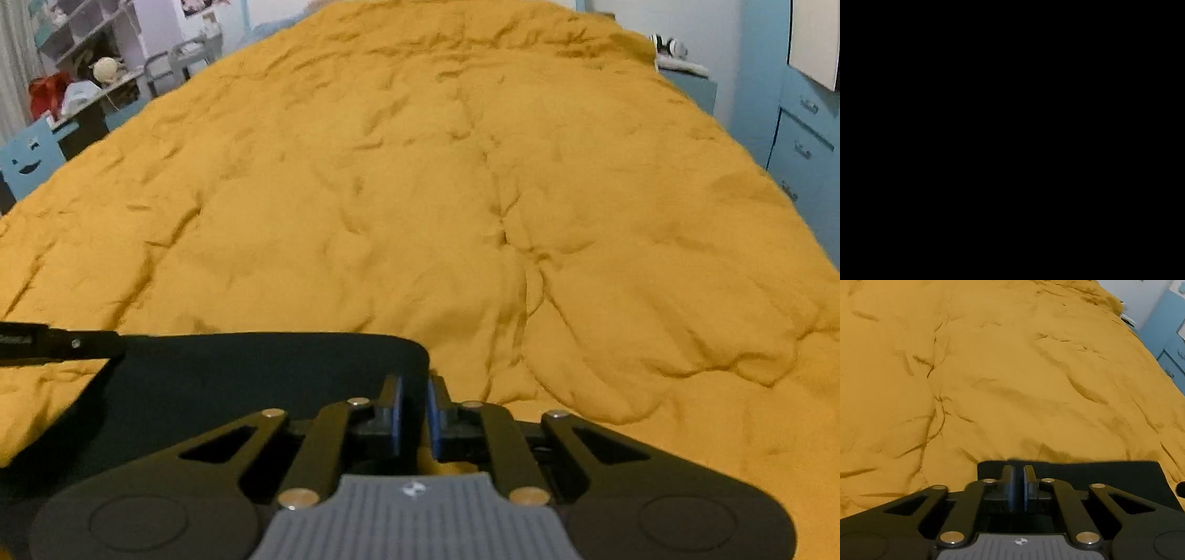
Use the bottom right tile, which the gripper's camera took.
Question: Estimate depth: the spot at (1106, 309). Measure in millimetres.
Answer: 982 millimetres

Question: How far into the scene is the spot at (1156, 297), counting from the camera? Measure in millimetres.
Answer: 1527 millimetres

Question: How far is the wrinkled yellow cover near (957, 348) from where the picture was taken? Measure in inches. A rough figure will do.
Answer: 12 inches

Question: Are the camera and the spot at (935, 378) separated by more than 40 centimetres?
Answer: no

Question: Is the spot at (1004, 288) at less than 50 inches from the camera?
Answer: yes

